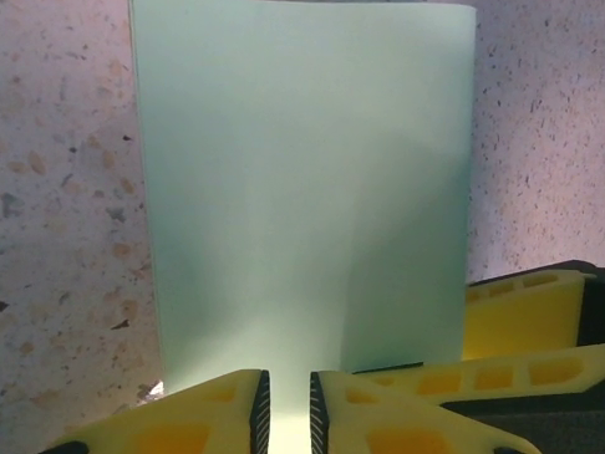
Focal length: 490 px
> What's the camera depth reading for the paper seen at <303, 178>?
115 mm
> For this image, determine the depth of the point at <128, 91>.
82 mm
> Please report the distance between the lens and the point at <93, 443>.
63 mm
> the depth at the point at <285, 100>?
108 mm
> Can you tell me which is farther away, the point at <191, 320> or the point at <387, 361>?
The point at <387, 361>
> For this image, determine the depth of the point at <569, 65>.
238 mm
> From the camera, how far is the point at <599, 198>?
316 mm
